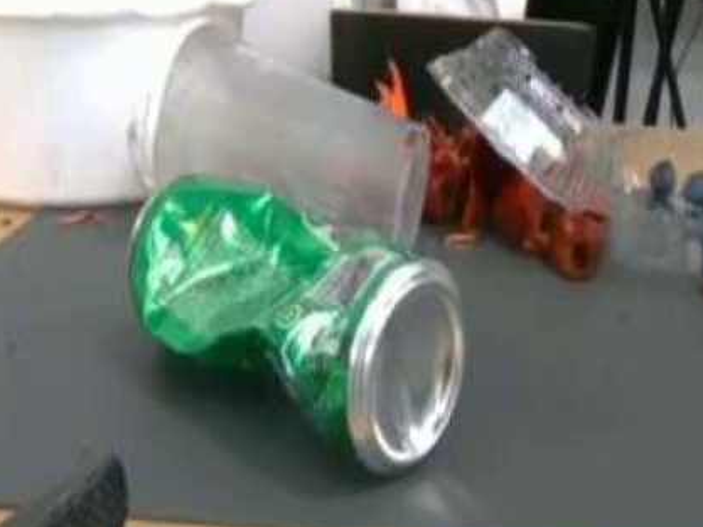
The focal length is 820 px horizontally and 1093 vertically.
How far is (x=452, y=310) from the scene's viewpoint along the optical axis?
27.4 cm

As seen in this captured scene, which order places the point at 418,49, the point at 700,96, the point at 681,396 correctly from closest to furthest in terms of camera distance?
the point at 681,396 < the point at 418,49 < the point at 700,96

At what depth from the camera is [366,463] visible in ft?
0.854

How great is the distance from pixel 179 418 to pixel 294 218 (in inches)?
2.95

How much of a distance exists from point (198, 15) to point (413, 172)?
158 mm

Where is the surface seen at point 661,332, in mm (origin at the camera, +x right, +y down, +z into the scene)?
(148, 25, 382)

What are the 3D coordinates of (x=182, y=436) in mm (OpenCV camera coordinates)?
(-59, 46, 289)

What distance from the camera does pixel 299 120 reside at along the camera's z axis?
1.422 feet

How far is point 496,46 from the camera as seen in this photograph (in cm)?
58.2

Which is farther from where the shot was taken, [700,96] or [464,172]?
[700,96]

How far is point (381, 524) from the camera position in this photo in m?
0.248

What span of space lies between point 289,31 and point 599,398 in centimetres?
55.7

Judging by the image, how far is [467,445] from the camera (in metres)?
0.289

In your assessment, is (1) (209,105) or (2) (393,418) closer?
(2) (393,418)

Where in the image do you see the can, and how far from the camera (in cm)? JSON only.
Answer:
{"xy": [302, 314], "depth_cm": 27.3}

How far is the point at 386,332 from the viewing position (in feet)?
0.831

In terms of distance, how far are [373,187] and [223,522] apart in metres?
0.203

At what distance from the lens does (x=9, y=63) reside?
471 millimetres
